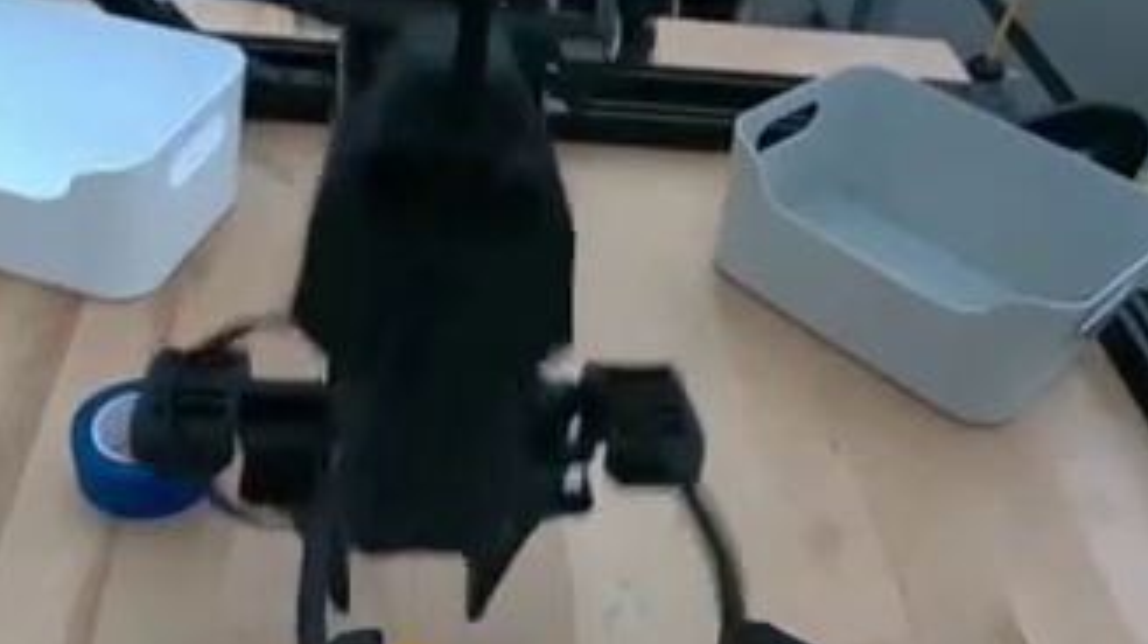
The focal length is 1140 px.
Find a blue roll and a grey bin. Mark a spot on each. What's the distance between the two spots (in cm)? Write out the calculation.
Blue roll: pixel (103, 474), depth ≈ 46.2 cm
Grey bin: pixel (929, 236), depth ≈ 64.6 cm
Difference across the image ≈ 43.9 cm
Depth difference = 64.6 − 46.2 = 18.4 cm
Distance = √(difference across the image² + depth difference²) = √(43.9² + 18.4²) = 47.6 cm
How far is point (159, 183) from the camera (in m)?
0.54
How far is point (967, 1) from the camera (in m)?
2.85
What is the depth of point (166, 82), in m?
0.60
